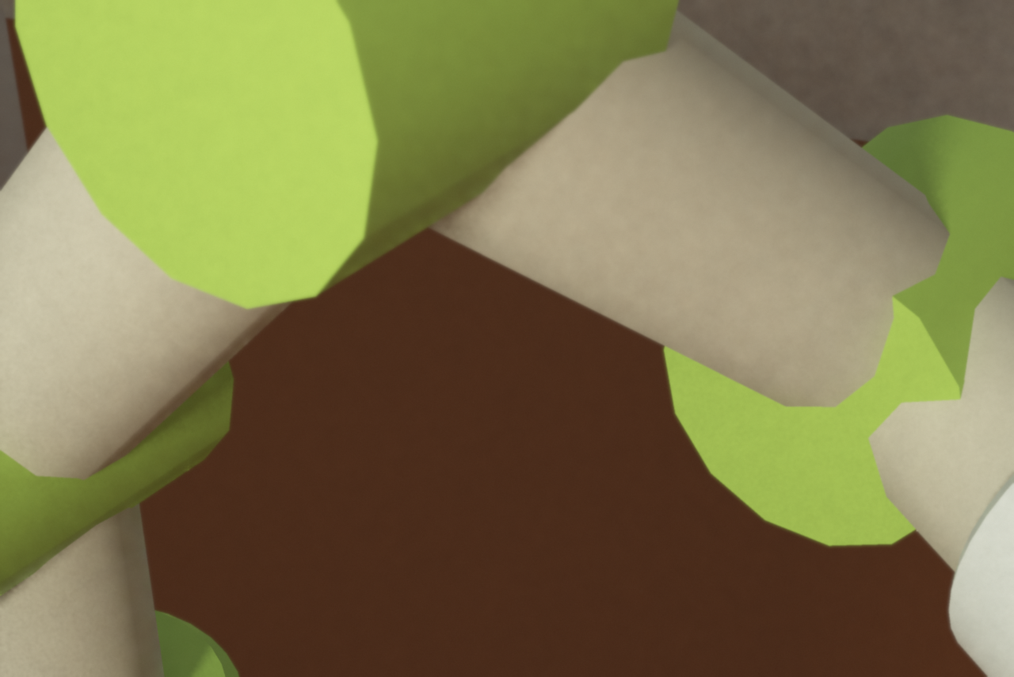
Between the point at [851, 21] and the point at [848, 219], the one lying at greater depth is the point at [851, 21].
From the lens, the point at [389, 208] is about 0.25 m away.
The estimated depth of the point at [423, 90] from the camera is 0.25 m.
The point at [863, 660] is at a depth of 1.71 m.
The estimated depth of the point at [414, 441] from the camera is 2.03 m.
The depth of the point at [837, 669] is 1.70 m.
